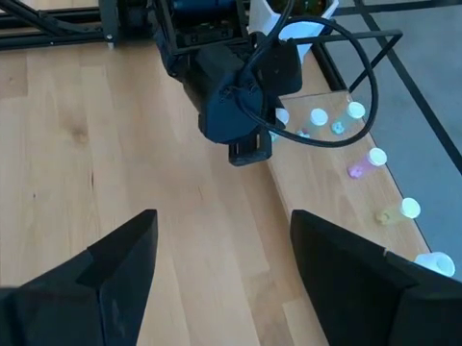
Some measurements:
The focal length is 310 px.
required lateral move for the white-topped bottle seen at (353,114)	Right
gripper tip distance to the white ribbed cap seen at (320,118)	16.1 inches
the white-topped bottle seen at (353,114) approach-axis distance ahead of gripper	15.0 inches
